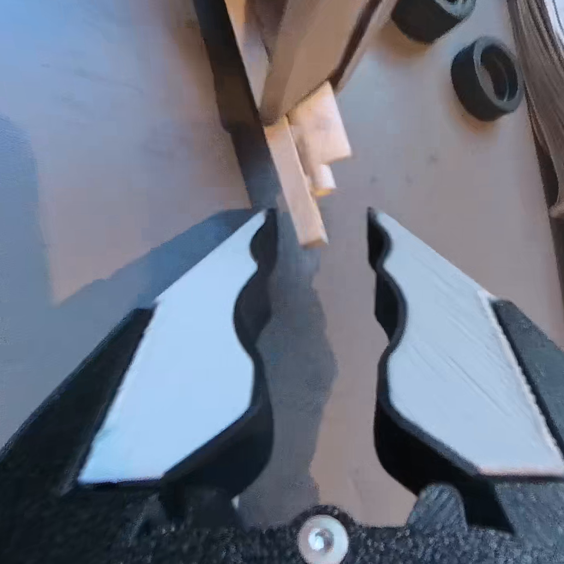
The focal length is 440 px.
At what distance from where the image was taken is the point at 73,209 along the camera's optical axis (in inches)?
5.22

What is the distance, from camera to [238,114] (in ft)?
0.523

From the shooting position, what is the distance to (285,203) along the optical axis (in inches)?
6.46

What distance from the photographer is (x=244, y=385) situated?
0.078 m

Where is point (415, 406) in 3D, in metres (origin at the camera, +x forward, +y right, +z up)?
(0.072, 0.023, -0.020)

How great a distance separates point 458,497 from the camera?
0.059 metres

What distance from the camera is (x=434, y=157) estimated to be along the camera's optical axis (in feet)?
0.672

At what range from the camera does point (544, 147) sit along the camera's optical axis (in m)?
0.244

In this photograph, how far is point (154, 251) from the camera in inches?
5.58

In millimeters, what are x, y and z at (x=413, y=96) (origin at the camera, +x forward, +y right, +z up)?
(203, 65, 90)

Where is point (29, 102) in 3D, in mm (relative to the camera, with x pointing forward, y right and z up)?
(130, -70, 52)

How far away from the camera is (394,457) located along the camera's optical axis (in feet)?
0.244
